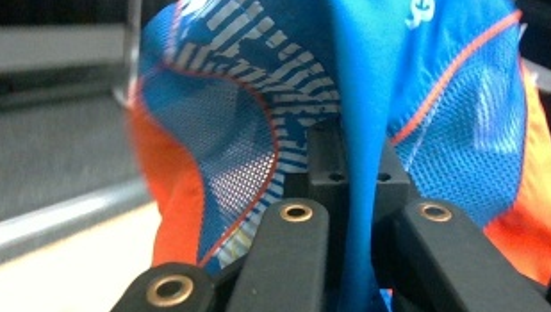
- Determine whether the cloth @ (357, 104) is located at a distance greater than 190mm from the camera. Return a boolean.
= False
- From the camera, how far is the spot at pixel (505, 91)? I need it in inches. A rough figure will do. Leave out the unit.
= 5
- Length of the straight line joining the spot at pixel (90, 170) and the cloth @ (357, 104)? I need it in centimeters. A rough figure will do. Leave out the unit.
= 160
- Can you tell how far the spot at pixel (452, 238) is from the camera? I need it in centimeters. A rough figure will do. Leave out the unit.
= 7
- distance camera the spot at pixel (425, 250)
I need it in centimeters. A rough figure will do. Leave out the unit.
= 6
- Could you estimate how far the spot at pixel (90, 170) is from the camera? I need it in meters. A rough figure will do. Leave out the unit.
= 1.52
